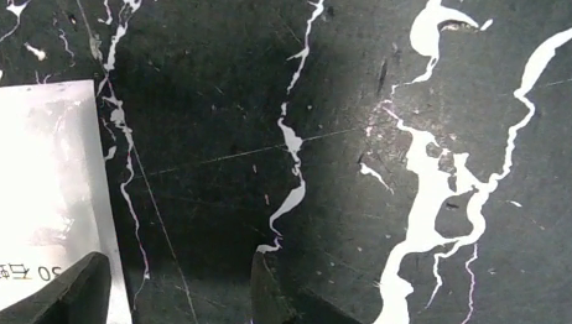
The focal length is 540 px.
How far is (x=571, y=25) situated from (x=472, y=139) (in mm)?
30

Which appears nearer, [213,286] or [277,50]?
[277,50]

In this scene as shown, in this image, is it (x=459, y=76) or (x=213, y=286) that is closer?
(x=459, y=76)

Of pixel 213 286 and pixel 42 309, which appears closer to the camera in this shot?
pixel 42 309

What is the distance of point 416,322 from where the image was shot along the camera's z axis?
0.521ft

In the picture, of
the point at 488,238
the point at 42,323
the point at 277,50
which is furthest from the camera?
the point at 488,238

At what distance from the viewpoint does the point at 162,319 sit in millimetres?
160

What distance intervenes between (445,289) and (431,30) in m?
0.07

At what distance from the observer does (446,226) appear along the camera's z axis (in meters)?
0.14

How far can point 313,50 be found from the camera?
0.412 ft

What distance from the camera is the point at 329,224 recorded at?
145 millimetres

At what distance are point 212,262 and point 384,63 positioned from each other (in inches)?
2.76

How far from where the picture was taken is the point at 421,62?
0.13 m

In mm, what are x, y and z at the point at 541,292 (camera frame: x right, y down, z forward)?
(68, 36, 154)

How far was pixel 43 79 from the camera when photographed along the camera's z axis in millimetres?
128

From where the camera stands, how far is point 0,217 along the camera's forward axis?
0.14 m

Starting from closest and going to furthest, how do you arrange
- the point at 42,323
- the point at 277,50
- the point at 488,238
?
the point at 42,323 → the point at 277,50 → the point at 488,238

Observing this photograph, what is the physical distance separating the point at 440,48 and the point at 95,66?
7.9cm

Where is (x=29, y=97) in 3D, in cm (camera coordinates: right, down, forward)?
(-6.5, -1.7, 12.9)

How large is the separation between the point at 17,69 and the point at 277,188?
72 millimetres

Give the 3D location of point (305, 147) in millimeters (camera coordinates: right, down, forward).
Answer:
(4, -3, 136)

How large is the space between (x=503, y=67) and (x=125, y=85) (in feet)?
0.28

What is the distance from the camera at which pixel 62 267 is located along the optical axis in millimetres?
145
